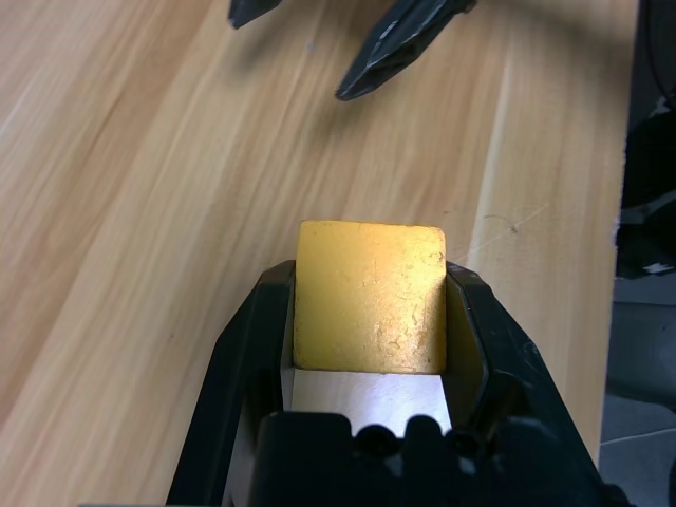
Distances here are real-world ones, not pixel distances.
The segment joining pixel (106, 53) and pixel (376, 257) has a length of 28.8 cm.
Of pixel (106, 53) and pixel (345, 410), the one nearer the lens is pixel (345, 410).
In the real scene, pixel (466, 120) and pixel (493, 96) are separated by 3.1 cm, point to point.
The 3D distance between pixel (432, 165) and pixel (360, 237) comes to 17.9 cm.
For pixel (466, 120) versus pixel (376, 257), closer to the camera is pixel (376, 257).
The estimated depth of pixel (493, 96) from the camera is 29.5 cm.
